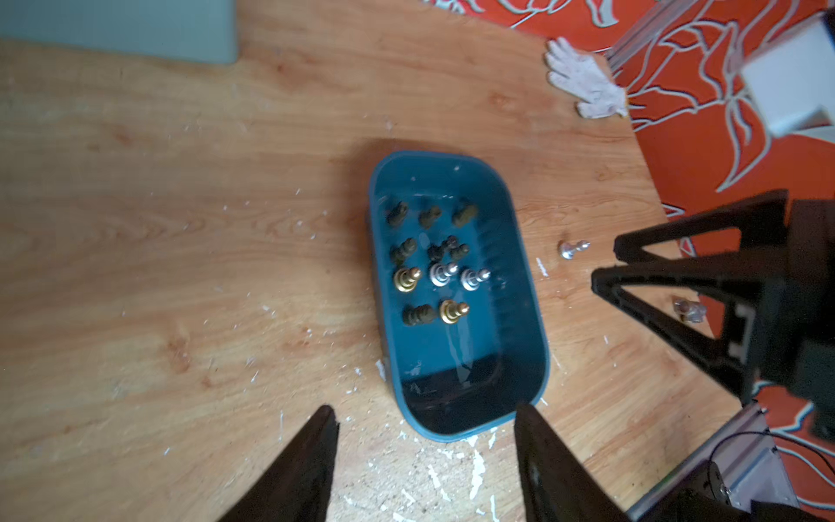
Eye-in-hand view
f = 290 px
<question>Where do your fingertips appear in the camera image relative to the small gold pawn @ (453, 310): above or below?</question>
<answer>Below.</answer>
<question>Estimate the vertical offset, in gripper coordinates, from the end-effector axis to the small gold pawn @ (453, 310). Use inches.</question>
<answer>Down: 4.2 inches.</answer>
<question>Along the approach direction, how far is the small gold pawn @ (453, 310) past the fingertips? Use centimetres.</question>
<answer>19.4 centimetres.</answer>
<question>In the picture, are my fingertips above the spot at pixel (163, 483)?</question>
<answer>Yes.</answer>
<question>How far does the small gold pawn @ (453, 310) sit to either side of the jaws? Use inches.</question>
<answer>Right: 1.4 inches.</answer>
